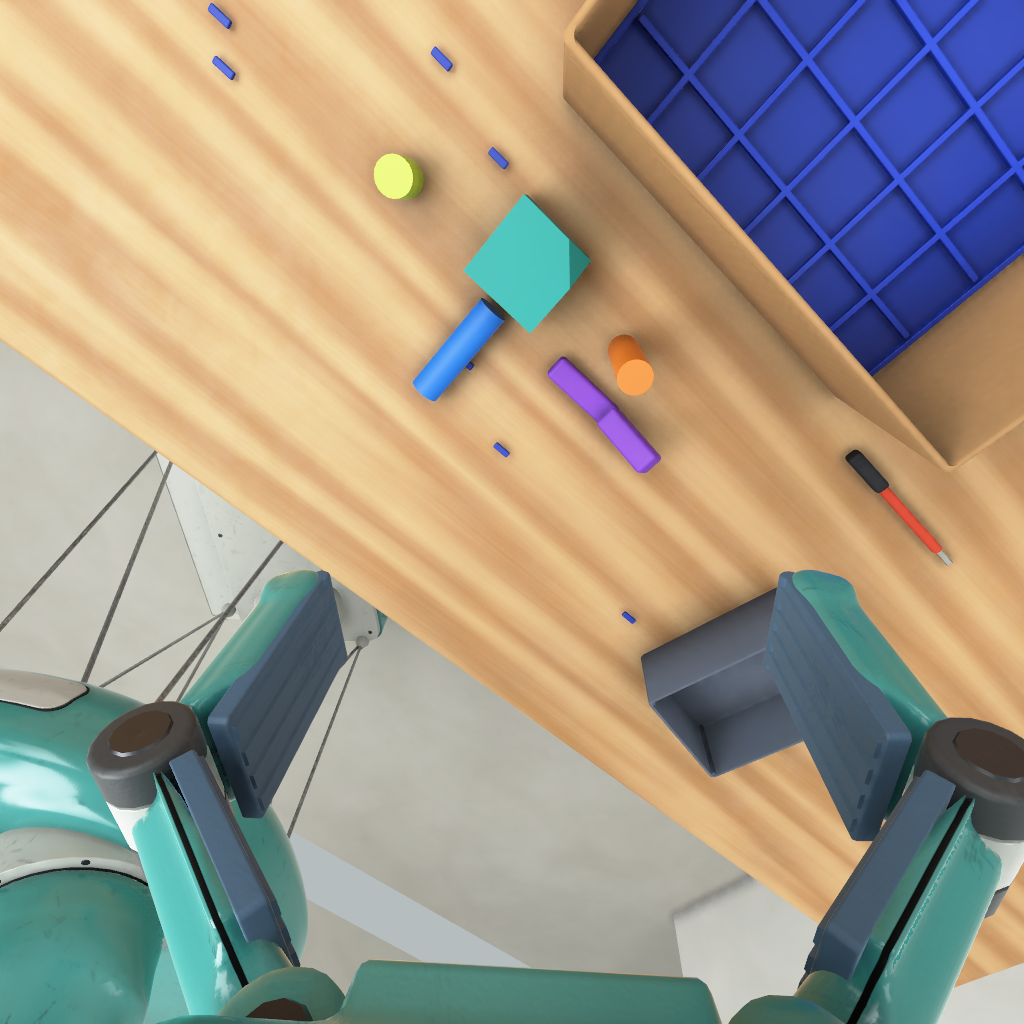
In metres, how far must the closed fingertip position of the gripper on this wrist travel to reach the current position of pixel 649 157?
0.252

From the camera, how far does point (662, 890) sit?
191.5 cm

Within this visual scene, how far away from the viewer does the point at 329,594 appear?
0.131m

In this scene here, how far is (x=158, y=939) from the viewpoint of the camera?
0.455 meters

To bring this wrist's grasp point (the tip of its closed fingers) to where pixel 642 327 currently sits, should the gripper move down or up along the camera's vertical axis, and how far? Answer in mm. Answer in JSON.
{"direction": "up", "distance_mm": 154}

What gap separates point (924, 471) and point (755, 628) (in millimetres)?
174

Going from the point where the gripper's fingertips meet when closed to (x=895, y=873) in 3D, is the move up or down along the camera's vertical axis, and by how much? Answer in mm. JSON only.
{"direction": "down", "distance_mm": 18}

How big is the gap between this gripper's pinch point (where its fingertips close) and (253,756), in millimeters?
64

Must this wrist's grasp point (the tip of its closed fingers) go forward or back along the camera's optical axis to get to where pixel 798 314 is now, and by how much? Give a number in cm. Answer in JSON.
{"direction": "forward", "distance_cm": 15.9}

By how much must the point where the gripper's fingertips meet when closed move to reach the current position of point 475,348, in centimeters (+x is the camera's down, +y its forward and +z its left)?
(-13.8, 28.5, 3.4)

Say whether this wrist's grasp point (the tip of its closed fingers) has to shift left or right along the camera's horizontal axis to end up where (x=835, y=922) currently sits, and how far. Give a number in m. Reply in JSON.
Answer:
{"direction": "right", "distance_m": 0.026}

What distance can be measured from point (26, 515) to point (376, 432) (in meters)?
1.423

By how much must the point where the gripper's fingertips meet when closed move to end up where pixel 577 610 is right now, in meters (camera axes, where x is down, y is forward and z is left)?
(0.066, 0.403, -0.051)

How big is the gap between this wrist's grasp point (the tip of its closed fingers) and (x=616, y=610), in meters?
0.414

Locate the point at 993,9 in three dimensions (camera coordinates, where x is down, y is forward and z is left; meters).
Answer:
(-0.273, 0.324, -0.262)

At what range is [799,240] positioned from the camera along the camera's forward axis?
0.382 meters

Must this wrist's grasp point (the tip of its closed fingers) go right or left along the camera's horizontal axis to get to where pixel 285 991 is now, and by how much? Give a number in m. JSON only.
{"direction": "left", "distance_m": 0.031}

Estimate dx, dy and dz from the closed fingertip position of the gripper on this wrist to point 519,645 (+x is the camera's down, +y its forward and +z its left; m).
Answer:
(0.102, 0.426, 0.001)

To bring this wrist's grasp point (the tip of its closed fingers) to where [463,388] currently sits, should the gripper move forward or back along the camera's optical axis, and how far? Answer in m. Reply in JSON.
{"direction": "forward", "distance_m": 0.317}

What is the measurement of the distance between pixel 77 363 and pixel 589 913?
2.202 meters
